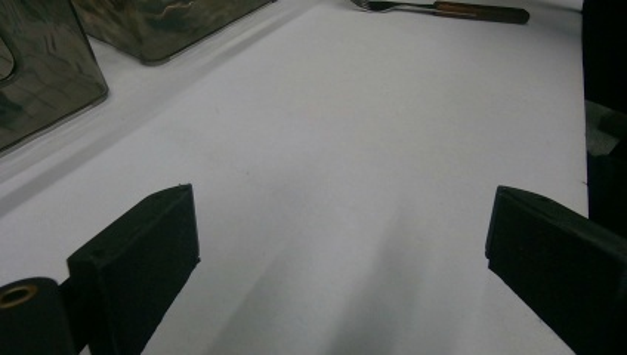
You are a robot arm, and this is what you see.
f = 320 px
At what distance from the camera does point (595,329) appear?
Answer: 7 centimeters
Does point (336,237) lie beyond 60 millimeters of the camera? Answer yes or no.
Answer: yes
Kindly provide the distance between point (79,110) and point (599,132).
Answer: 143 centimeters
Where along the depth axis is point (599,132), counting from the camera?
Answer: 108 centimeters
